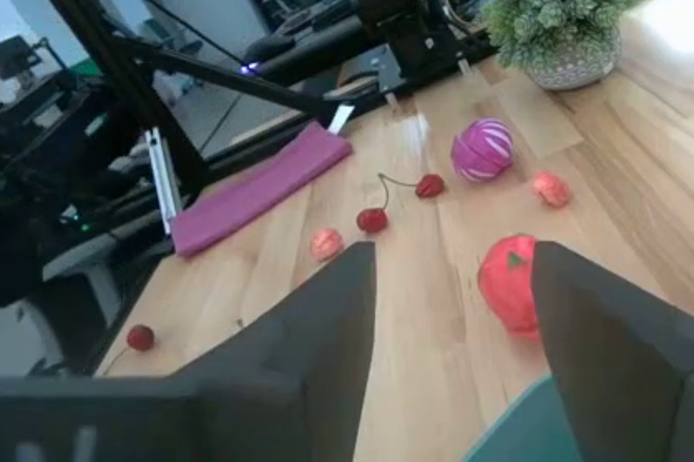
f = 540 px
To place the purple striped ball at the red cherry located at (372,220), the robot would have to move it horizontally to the left in the image.
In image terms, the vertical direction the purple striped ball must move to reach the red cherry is down.
